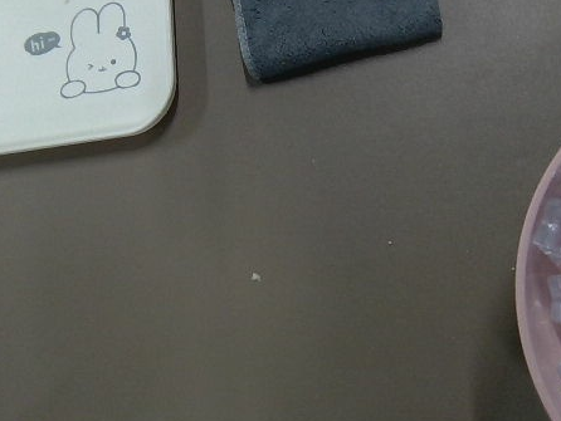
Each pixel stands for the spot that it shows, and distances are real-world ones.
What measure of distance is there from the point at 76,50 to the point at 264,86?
0.462ft

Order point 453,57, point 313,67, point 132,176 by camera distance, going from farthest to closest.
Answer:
point 132,176, point 313,67, point 453,57

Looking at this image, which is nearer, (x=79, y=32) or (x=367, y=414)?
(x=367, y=414)

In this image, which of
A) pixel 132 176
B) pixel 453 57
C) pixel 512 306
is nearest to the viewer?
pixel 512 306

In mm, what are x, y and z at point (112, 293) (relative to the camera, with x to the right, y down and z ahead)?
(-108, 54, 384)

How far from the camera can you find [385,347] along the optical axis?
33.2 cm

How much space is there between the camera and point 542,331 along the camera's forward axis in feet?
0.84

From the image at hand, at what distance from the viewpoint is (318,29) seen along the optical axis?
0.35m

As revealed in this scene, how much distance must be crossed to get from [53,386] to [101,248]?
0.09 meters

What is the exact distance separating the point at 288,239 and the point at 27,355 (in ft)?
0.63

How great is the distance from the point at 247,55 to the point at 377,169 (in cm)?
10.7

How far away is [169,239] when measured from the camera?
378 millimetres

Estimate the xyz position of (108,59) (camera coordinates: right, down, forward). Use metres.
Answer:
(-0.117, -0.103, 0.404)

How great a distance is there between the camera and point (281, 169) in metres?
0.36

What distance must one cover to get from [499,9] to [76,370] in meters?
0.35

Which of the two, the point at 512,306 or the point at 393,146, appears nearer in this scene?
the point at 512,306

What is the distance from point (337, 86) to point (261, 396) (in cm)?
19.4

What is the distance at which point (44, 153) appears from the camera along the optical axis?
411 millimetres

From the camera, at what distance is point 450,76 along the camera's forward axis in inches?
13.36

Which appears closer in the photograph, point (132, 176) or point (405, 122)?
point (405, 122)

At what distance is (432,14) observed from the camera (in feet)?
1.10

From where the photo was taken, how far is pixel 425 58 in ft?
1.13

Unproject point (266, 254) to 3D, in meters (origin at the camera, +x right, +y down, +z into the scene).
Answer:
(-0.009, 0.027, 0.359)
